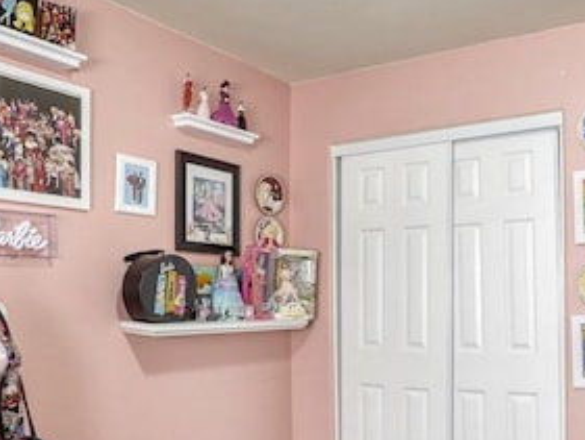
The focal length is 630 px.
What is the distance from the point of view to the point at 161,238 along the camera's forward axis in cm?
291

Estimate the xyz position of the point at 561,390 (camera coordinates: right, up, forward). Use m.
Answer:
(1.18, -0.76, 2.57)

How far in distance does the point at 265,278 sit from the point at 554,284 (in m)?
1.41

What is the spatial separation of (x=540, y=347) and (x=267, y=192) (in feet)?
5.23

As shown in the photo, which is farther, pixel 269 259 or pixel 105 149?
pixel 269 259

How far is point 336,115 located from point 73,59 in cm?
136

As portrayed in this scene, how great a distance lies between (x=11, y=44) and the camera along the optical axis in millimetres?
2399

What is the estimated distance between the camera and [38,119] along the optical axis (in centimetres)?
254

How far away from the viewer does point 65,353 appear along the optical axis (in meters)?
2.53

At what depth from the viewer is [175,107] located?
9.96ft

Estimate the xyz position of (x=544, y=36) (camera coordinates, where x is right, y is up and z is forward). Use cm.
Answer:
(113, 83, 274)

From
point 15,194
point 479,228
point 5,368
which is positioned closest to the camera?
point 5,368

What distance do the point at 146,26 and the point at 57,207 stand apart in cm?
90

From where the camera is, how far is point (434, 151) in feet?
10.1

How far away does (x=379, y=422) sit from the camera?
10.4ft

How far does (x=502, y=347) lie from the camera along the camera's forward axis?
2.78 metres

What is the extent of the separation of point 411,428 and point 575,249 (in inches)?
48.1

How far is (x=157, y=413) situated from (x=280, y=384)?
0.77 meters

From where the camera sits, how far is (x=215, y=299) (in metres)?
2.97

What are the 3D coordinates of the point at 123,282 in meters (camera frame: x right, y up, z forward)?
(-0.65, -0.26, 2.71)

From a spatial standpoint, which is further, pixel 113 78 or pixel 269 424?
pixel 269 424

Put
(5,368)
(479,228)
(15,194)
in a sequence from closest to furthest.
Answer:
1. (5,368)
2. (15,194)
3. (479,228)

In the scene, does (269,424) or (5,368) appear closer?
(5,368)
